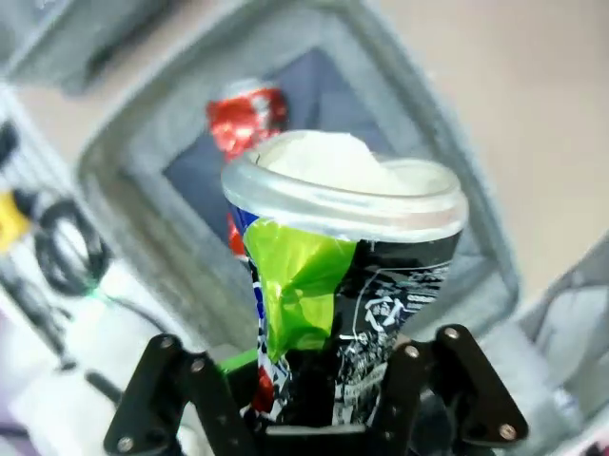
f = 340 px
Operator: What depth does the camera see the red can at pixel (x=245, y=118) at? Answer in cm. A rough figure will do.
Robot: Approx. 21 centimetres.
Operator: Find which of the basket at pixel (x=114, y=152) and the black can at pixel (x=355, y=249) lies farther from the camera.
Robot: The basket.
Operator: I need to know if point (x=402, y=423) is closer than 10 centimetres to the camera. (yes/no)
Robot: Yes.
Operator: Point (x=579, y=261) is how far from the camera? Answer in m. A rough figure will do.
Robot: Approx. 0.30 metres.
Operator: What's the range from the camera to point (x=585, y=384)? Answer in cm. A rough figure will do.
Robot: Approx. 146 centimetres.
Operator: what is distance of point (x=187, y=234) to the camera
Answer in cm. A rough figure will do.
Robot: Approx. 28 centimetres.
